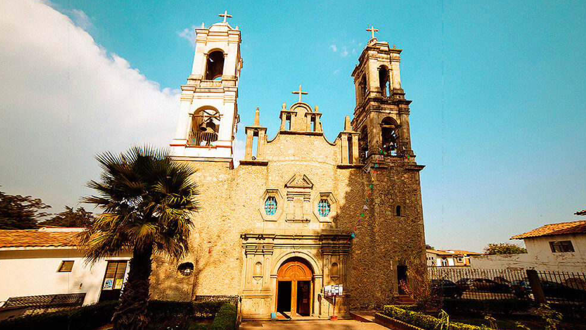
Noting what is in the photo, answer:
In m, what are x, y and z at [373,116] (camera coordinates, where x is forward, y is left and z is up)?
(17.95, -5.61, 3.35)

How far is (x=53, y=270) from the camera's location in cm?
1090

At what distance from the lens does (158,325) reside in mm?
10265

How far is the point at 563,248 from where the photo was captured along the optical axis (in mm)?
20470

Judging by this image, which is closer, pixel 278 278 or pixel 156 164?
pixel 156 164

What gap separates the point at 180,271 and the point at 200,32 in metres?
16.4

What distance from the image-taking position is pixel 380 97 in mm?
18258

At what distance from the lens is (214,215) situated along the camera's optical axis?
14543 millimetres

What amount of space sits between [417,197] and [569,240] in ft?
47.0

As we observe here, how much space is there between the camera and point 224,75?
59.0 feet

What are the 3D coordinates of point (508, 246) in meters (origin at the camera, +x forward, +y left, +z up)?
(47.65, -39.49, -14.95)

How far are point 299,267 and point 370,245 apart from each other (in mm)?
4337

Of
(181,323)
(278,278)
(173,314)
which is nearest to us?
(181,323)

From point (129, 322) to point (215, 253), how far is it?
20.3ft

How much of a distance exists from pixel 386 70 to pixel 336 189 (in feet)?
35.1

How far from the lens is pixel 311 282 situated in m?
14.4

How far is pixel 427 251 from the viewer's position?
1851 inches

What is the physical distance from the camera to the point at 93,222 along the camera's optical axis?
8086 mm

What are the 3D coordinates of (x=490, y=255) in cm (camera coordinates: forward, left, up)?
(3041, -2314, -1059)

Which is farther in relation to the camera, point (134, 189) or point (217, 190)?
point (217, 190)

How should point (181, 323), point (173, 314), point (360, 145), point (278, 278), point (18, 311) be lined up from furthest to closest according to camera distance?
1. point (360, 145)
2. point (278, 278)
3. point (173, 314)
4. point (181, 323)
5. point (18, 311)

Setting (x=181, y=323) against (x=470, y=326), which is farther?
(x=181, y=323)

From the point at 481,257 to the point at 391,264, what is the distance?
965 inches
